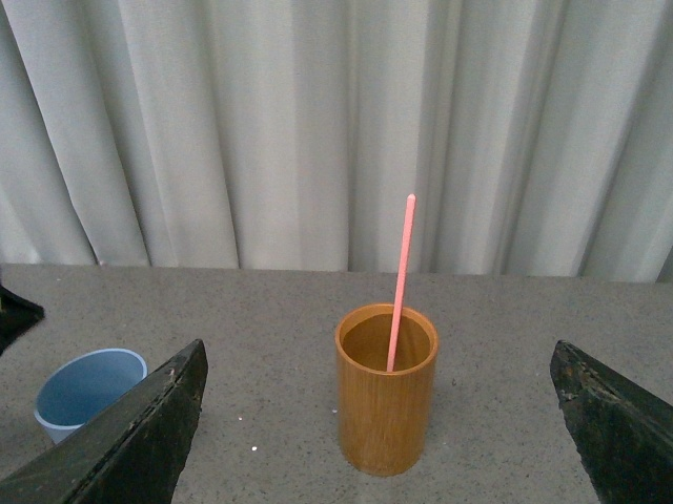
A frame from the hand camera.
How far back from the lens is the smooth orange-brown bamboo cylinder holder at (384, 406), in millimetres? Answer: 313 mm
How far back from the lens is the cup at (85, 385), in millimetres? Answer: 347 mm
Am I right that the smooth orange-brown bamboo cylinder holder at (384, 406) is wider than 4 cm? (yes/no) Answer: Yes
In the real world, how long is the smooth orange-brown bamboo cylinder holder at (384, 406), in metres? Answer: 0.148 m
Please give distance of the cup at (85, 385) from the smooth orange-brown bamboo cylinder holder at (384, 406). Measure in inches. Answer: 9.8 in
